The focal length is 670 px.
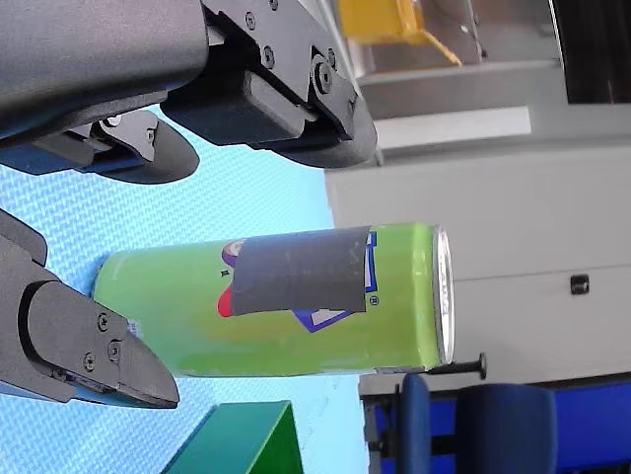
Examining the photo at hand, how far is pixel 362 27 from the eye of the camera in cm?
166.9

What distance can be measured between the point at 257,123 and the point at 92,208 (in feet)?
0.572

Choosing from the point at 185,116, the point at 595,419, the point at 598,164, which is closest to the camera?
the point at 185,116

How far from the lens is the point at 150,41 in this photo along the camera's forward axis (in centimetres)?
7.8

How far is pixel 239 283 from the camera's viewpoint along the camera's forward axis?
243 mm

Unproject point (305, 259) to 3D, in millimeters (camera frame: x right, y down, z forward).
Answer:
(13, -4, 238)

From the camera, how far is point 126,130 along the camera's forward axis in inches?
4.87

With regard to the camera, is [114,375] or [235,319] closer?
[114,375]

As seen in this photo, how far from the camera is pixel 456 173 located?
177.2cm

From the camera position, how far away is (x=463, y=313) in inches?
78.57

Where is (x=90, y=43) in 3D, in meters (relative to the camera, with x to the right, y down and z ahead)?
(-0.021, -0.026, 0.070)

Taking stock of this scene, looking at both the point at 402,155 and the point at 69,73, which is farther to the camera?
the point at 402,155

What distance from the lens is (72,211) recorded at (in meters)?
0.258

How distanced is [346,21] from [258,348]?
1616 millimetres

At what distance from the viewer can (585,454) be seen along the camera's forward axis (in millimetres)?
2438

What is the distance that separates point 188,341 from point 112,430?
0.196ft

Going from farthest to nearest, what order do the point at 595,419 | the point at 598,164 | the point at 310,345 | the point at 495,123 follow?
the point at 595,419
the point at 495,123
the point at 598,164
the point at 310,345

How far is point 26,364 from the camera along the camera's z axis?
0.304ft

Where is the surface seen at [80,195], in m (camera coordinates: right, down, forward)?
(-0.078, -0.031, 0.264)

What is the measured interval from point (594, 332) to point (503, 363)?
33.1 centimetres

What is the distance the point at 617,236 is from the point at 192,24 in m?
1.931

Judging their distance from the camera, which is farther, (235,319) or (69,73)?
(235,319)
